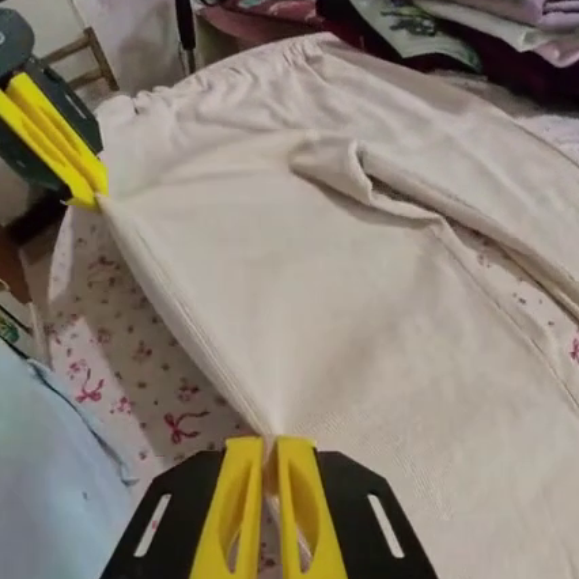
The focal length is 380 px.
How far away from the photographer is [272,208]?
0.305 metres

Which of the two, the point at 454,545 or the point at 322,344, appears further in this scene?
the point at 322,344

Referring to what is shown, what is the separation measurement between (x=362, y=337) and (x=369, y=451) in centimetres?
6.9

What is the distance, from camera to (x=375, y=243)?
274mm

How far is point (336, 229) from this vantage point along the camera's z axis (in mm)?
286

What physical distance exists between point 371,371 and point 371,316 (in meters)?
0.039

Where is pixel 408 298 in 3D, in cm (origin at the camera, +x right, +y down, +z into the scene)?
(7.4, 0.3, 24.1)

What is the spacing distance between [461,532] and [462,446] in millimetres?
44

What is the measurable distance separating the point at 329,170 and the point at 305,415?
0.661 ft

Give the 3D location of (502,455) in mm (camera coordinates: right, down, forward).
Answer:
(114, 77, 170)

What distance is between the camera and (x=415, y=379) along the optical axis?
0.203 meters

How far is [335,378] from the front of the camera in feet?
0.681

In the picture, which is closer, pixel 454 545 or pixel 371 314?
pixel 454 545

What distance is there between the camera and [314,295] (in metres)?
0.247

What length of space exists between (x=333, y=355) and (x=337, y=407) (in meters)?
0.033

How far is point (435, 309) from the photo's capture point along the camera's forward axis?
23.2 centimetres

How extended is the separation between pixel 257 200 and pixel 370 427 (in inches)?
7.91

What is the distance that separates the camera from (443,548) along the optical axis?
0.470ft

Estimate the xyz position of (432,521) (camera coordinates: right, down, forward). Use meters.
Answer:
(0.073, 0.105, 0.153)

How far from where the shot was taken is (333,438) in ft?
0.607
